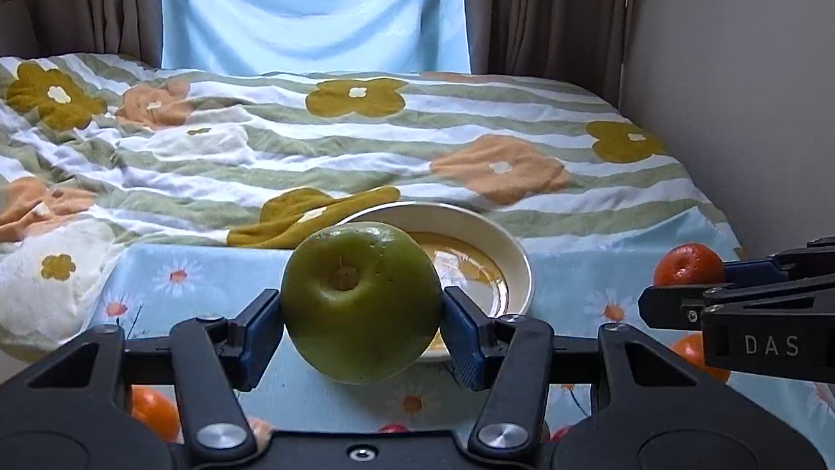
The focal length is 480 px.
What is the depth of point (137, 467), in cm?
5.1
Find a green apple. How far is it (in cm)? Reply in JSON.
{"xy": [362, 302], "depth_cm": 12.6}
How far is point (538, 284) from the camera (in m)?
0.439
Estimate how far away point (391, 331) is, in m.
0.127
